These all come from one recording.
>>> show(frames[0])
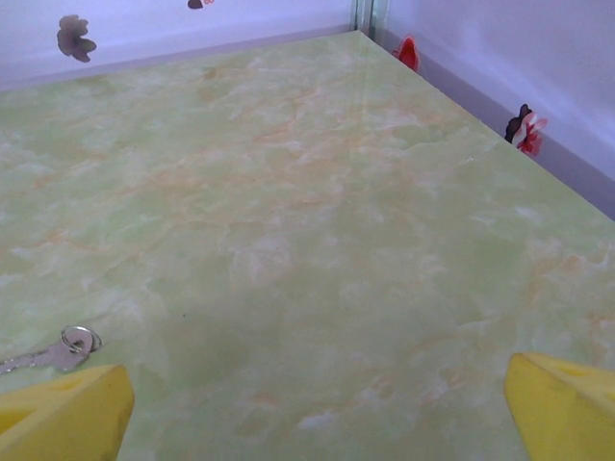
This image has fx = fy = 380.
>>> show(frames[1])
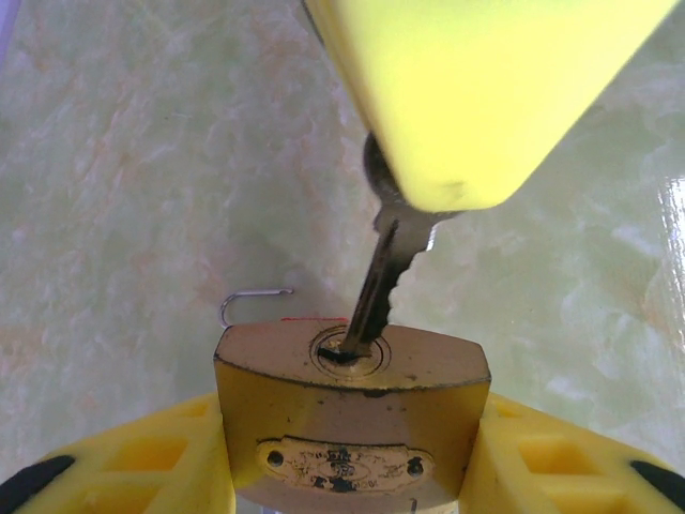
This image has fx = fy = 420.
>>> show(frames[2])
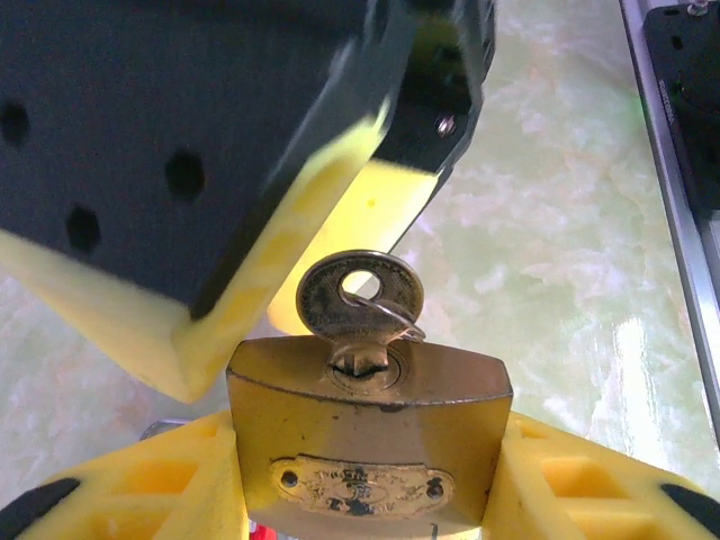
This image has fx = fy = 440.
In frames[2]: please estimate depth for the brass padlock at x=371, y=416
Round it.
0.07 meters
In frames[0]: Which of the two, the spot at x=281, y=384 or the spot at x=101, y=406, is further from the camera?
the spot at x=281, y=384
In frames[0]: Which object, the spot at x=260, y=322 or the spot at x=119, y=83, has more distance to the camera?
the spot at x=119, y=83
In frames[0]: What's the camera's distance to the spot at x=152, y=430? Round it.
0.15 meters
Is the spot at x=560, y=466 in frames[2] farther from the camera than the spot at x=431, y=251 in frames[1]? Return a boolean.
false
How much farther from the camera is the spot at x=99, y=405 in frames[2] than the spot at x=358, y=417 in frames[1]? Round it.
0.23 meters
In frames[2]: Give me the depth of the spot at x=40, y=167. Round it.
0.06 meters
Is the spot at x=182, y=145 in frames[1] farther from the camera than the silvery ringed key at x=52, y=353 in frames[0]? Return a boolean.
true
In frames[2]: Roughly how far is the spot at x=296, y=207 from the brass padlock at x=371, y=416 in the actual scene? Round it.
0.03 meters
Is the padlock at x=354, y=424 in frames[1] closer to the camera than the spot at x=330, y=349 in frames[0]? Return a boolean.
true
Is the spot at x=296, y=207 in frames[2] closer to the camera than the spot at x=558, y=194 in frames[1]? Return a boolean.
true
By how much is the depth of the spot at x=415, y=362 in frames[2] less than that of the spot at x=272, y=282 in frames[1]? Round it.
0.22 meters
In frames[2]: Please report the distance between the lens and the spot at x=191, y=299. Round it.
0.06 meters
